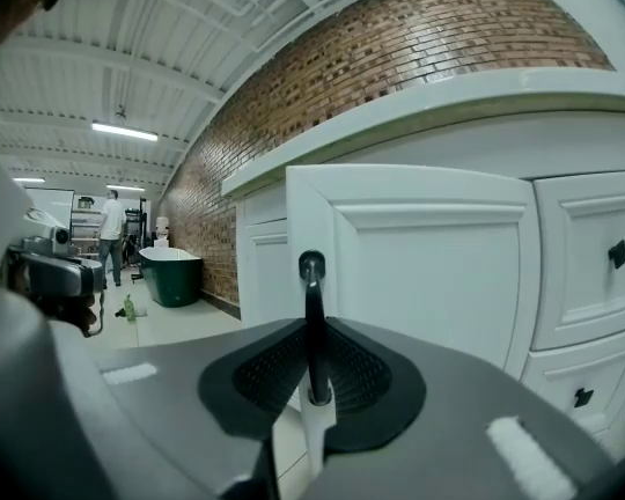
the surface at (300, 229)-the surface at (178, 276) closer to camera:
The surface at (300, 229).
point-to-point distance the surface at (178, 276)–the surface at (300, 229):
223.4 centimeters.
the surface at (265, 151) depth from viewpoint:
115.0 centimeters.
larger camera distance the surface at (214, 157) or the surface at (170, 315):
The surface at (214, 157).
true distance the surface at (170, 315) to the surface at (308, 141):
210.0 centimeters.
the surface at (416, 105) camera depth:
15.9 centimeters.
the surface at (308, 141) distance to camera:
26.7 centimeters.
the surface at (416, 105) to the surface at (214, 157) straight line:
225.6 centimeters.
